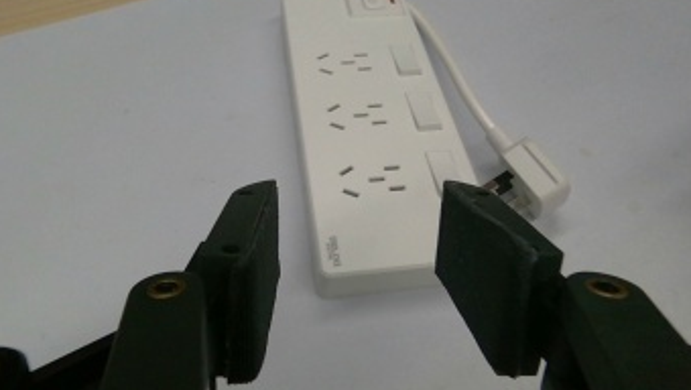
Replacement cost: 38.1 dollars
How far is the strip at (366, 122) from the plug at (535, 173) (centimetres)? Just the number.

8.9

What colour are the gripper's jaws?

The gripper's jaws are black.

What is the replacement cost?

38.1 dollars

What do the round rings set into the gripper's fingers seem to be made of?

Brass-coloured metal

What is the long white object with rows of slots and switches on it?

It is a power strip.

